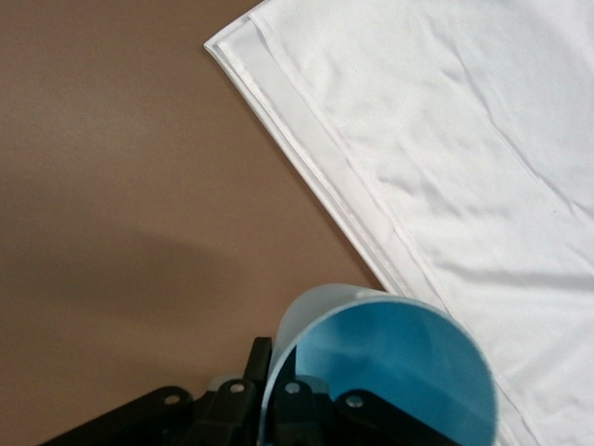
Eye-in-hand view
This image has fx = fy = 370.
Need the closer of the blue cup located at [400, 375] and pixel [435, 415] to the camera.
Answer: Pixel [435, 415]
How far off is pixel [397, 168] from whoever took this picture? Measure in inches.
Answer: 14 inches
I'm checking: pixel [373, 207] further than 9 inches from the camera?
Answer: Yes
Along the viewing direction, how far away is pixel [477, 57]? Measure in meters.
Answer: 0.37 meters
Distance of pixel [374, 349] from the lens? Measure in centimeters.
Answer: 21 centimeters
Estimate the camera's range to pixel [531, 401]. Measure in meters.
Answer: 0.38 meters
